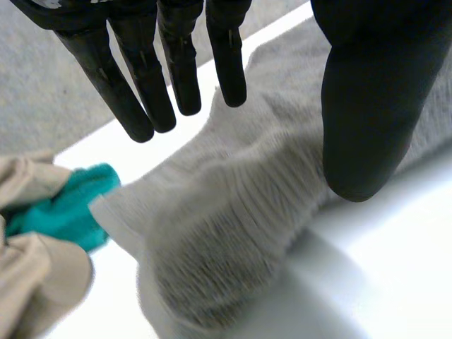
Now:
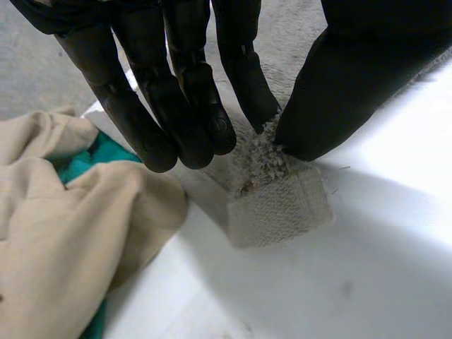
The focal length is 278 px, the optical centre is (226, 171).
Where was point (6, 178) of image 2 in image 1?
out of view
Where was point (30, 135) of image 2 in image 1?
[4, 177]
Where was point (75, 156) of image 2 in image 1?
[36, 203]
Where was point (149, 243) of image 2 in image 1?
[44, 318]
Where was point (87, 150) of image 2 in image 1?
[49, 198]
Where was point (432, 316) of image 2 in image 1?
out of view
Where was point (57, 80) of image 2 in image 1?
[56, 113]
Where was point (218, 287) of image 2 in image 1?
out of view
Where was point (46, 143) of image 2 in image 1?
[13, 189]
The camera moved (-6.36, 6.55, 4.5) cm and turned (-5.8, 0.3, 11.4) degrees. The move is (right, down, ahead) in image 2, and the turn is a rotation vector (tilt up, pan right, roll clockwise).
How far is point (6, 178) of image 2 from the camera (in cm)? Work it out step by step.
In image 1: out of view, so can't triangulate
Depth: about 20.3 cm
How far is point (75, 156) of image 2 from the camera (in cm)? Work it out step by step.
In image 1: (36, 203)
Lens distortion: small
Without the rotation = (36, 203) rotated by (5.8, -0.3, -11.4) degrees = (44, 212)
Disparity in y = 212 - 156 = 56 px
Pixels from centre = 212 - 171 = 41 px
Depth = (focal length * move down - pixels from centre * move ahead) / disparity = (278 * 6.55 - 41 * 4.5) / 56 = (1820.9 - 184.5) / 56 = 1636.4 / 56 = 29.2 cm
